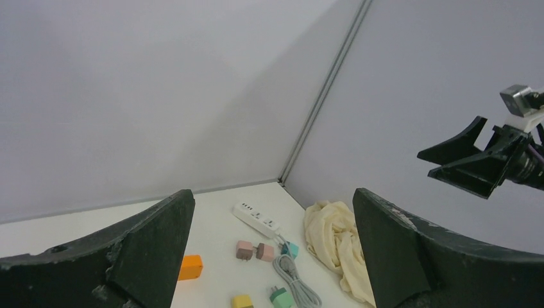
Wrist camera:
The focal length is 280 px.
What's the depth to the teal plug at (285, 249)? Give it in centimetres. Just the number.
82.5
Where along the depth axis is the spot at (401, 187), counting from the camera? Give it in centimetres. Just the number.
89.9
distance camera the spot at (263, 116)
Give it in centimetres. Just the number.
95.3
Can you tell how far the spot at (127, 238) is from the camera? Give it in centimetres. Just the number.
8.0
Which is at a greater distance from the camera, the spot at (297, 220) or the spot at (333, 280)?
spot at (297, 220)
What distance is the spot at (339, 194) from the camera at? Give it in centimetres. Just the number.
106.5
camera to the spot at (95, 196) distance pls
Give it in centimetres. Just the number.
71.9
